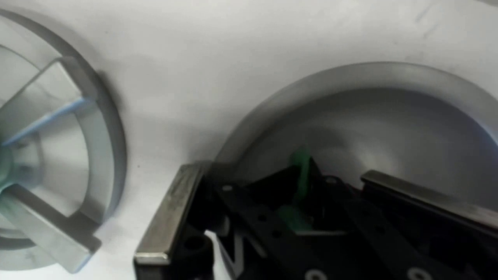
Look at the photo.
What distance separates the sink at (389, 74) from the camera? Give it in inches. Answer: Roughly 4.9 inches.
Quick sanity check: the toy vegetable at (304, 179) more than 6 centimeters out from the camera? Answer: Yes
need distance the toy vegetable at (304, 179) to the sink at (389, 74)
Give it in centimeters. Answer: roughly 6.0 centimeters
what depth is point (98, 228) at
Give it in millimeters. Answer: That's 141 millimeters.
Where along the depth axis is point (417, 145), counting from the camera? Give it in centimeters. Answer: 14.0 centimeters from the camera.
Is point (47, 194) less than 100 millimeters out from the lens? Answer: No
